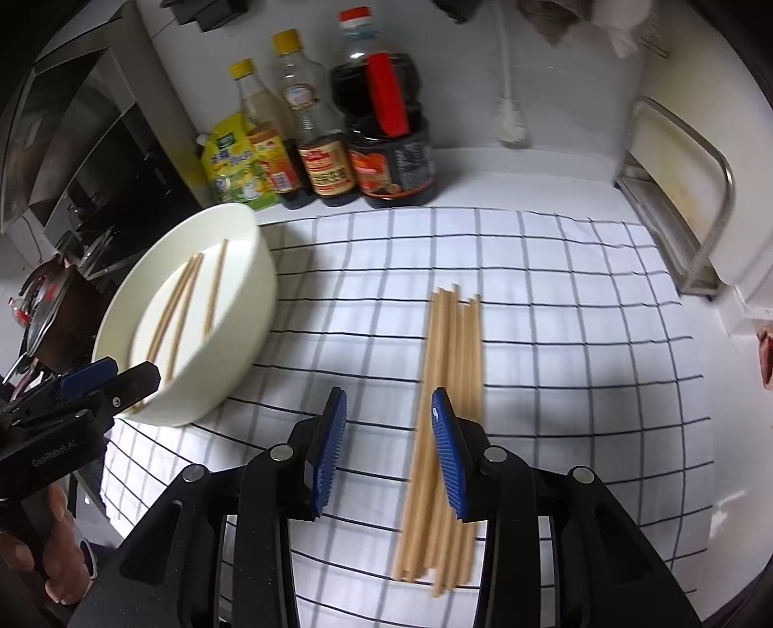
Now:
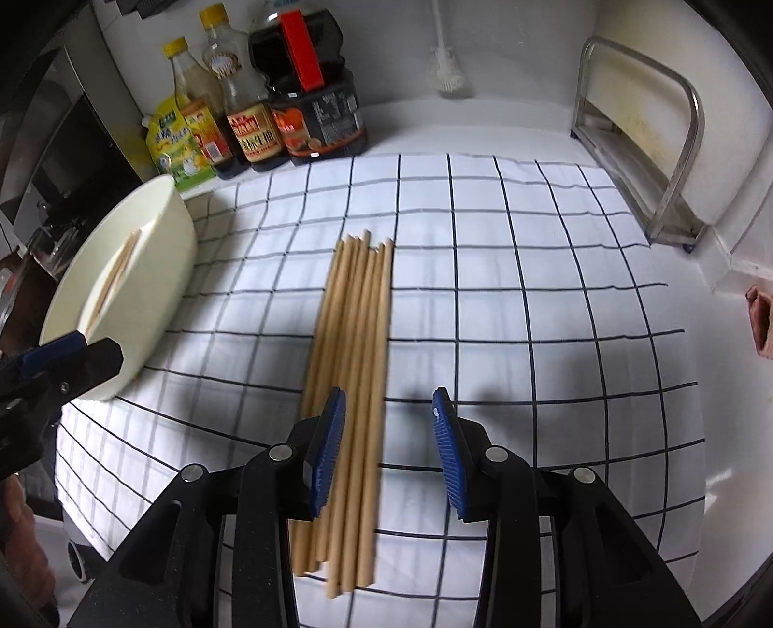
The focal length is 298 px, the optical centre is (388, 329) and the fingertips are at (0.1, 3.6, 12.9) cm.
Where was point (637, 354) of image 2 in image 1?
[665, 395]
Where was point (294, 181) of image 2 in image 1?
[376, 225]
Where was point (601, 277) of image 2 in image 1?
[642, 332]
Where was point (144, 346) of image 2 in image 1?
[227, 377]
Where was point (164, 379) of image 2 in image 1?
[255, 412]
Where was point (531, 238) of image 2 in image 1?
[589, 297]
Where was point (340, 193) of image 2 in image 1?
[424, 243]
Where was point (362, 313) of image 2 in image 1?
[461, 362]
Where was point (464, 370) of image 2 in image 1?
[543, 412]
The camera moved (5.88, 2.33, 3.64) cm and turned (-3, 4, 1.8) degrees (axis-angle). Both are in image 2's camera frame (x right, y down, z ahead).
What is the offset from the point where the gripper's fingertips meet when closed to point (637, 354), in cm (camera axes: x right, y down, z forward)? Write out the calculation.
In image 1: (665, 395)
Lens distortion: too large to triangulate
Depth ≈ 14.2 cm
Right of the camera ≈ 16.1 cm
Down from the camera ≈ 1.6 cm
Offset = (right, down, depth) − fingertips = (16.1, 1.6, 14.2) − (0.1, 3.6, 12.9) = (16.0, -2.0, 1.3) cm
Between the fingers? no
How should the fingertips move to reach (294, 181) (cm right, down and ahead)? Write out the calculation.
In image 1: (376, 225)
Lens distortion: too large to triangulate
Depth ≈ 26.9 cm
Right of the camera ≈ -9.7 cm
Down from the camera ≈ -15.3 cm
Offset = (right, down, depth) − fingertips = (-9.7, -15.3, 26.9) − (0.1, 3.6, 12.9) = (-9.8, -18.9, 14.0) cm
Between the fingers? no
